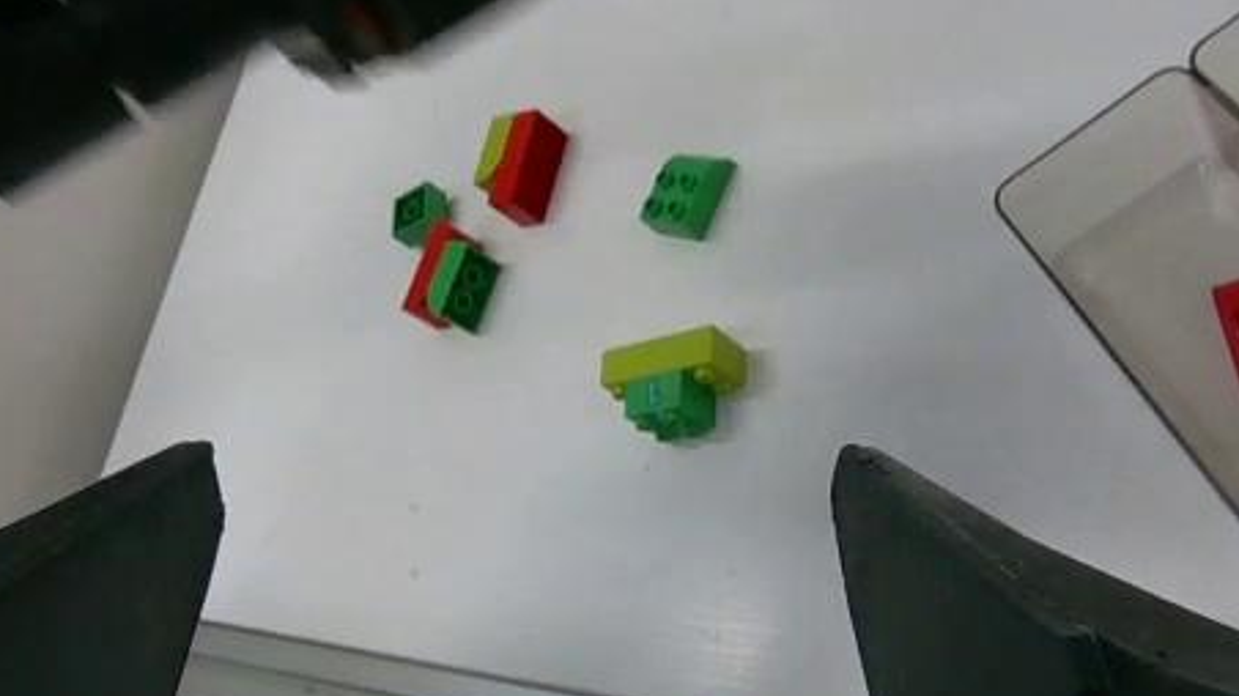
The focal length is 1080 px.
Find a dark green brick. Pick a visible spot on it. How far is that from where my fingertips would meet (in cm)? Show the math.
Where the fingertips would meet: pixel (521, 470), depth ≈ 14.9 cm
Dark green brick: pixel (464, 283), depth ≈ 63.9 cm
Ahead = object depth - fingertip depth = 63.9 - 14.9 = 49.0 cm
Right of the fingertips ≈ -5.3 cm
Down from the fingertips ≈ -4.8 cm
Distance = √(ahead² + right² + down²) = √(49.0² + (-5.3)² + (-4.8)²) = 49.5 cm
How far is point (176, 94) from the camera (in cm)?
31.9
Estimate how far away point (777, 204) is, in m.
0.541
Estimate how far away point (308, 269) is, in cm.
79.9
